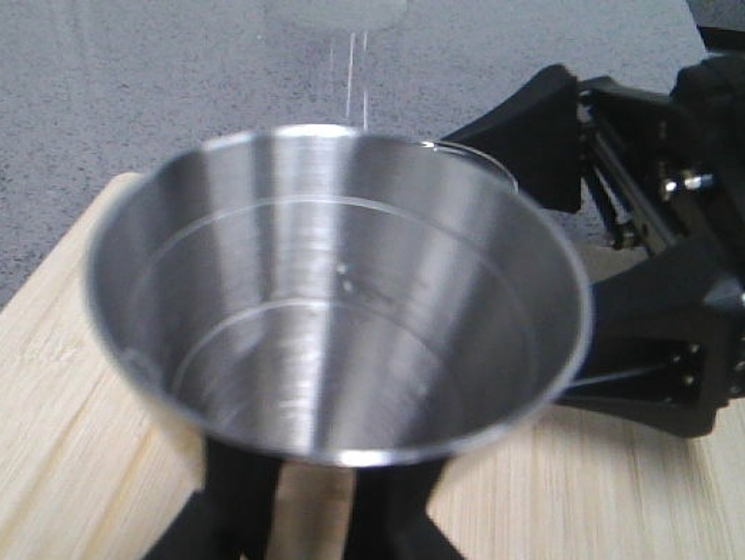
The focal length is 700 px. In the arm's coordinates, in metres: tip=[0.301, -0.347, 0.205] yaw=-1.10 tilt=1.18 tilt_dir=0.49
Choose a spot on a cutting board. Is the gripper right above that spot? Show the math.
Cutting board: at (32, 482)
Spot straight below the gripper: (301, 514)
Offset right in the image ≈ -0.077 m
Offset up in the image ≈ 0.052 m
Image right, in the arm's axes = (cos(yaw), sin(yaw)) = (cos(-1.10), sin(-1.10)) = (0.454, -0.891)
Image up, in the arm's axes = (-sin(yaw), cos(yaw)) = (0.891, 0.454)
Move = offset right * image right + offset up * image up = -0.077 * (0.454, -0.891) + 0.052 * (0.891, 0.454) = (0.011, 0.092) m
Goal = tip + move = (0.301, -0.347) + (0.011, 0.092) = (0.312, -0.255) m
Length of the move = sqrt(0.011^2 + 0.092^2) = 0.093 m
Lined up (within 0.02 m)? 0.093 >= 0.02, so no
